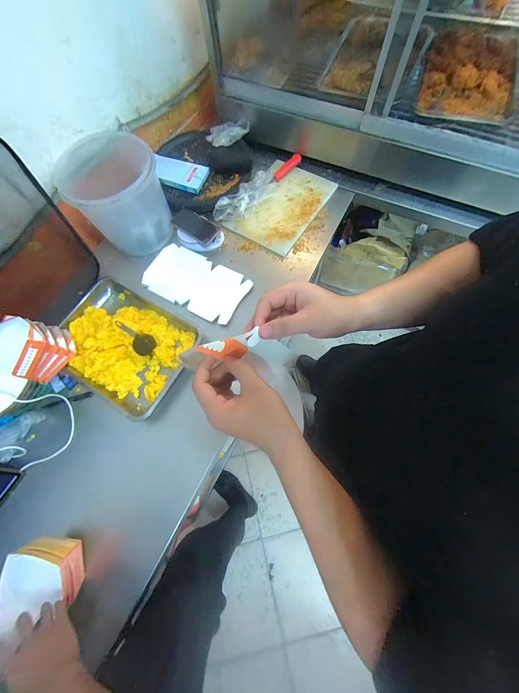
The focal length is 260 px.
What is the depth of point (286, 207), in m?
0.852
